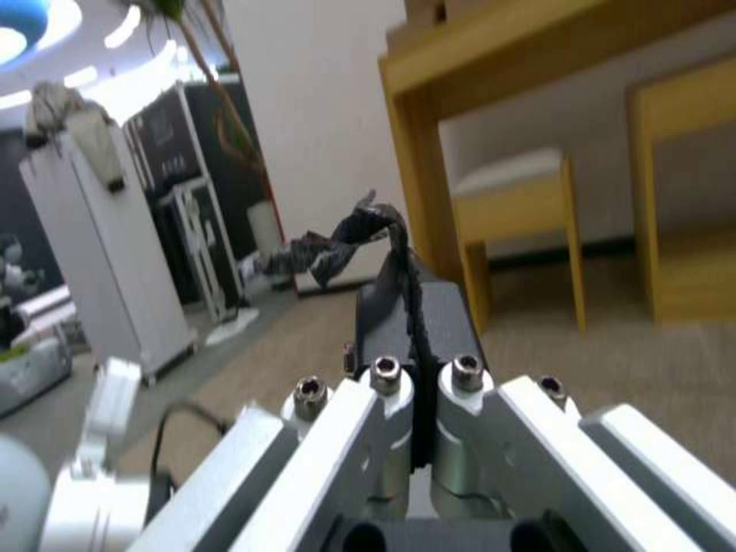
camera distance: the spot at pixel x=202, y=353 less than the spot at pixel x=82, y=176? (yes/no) no
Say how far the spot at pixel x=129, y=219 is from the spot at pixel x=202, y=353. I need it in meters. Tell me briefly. Straight line: 0.68 m.
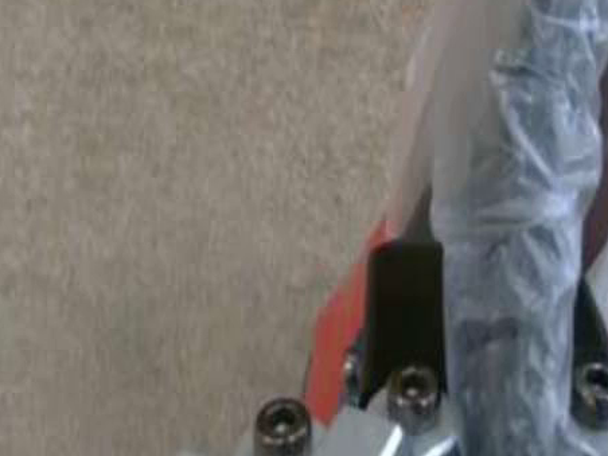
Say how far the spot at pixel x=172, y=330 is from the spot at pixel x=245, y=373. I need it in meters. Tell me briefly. Straight line: 0.05 m.
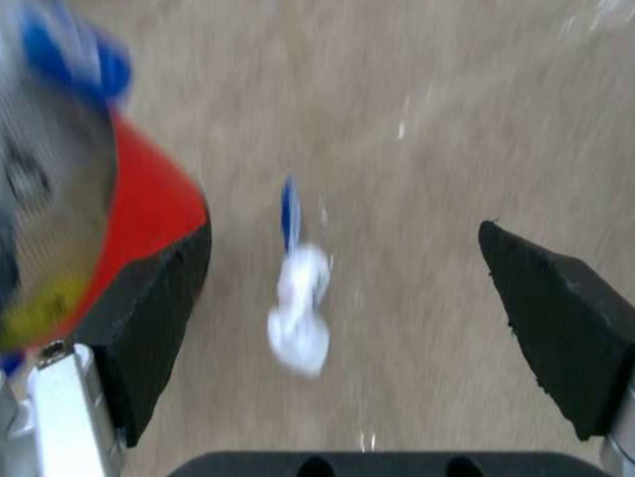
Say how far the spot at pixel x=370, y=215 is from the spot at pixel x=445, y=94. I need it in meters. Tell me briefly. Straight line: 0.17 m.
